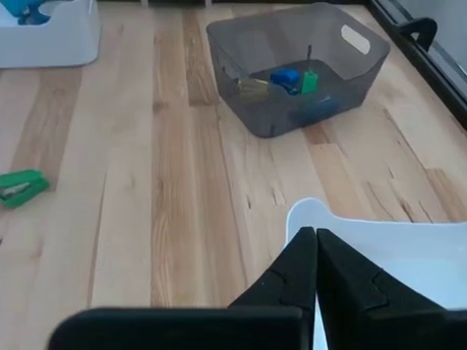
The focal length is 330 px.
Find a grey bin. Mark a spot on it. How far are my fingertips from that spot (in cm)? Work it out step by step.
Where the fingertips would meet: pixel (315, 241), depth ≈ 10.9 cm
Grey bin: pixel (259, 44), depth ≈ 44.5 cm
Ahead = object depth − fingertip depth = 44.5 − 10.9 = 33.6 cm
Right of the fingertips ≈ -4.2 cm
Down from the fingertips ≈ -20.8 cm
Total distance = √(ahead² + right² + down²) = √(33.6² + (-4.2)² + (-20.8)²) = 39.7 cm
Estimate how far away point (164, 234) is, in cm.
30.0
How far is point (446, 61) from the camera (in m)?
2.386
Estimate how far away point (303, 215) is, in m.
0.245
